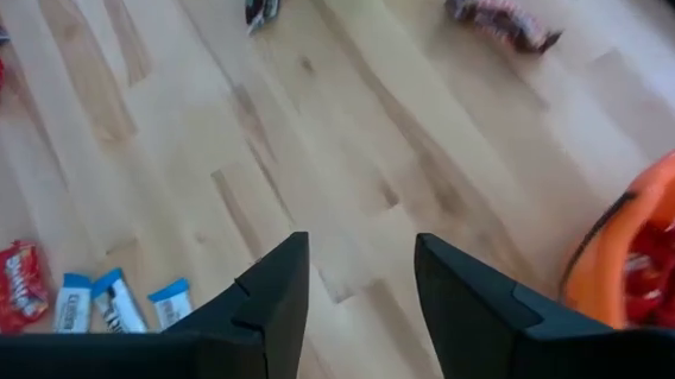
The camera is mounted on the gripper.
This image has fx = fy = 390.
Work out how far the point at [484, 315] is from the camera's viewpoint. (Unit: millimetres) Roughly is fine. 71 millimetres
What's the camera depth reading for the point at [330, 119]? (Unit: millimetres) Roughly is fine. 343 millimetres
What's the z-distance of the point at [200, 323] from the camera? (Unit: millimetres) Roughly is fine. 60 millimetres
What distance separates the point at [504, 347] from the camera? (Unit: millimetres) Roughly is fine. 65 millimetres
